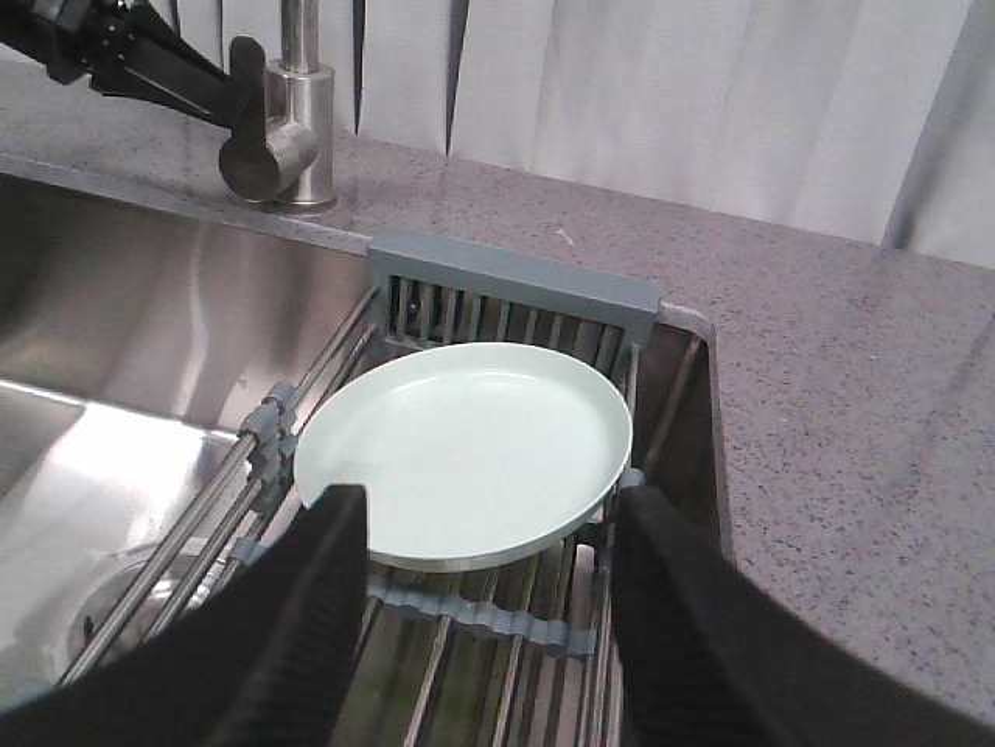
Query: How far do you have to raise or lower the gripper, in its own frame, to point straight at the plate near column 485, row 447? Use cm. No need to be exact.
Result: down 14 centimetres
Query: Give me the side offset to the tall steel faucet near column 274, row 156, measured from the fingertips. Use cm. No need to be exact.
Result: left 13 centimetres
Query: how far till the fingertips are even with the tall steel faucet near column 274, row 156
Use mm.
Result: 380 millimetres
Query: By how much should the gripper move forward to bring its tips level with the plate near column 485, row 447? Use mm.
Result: 288 millimetres
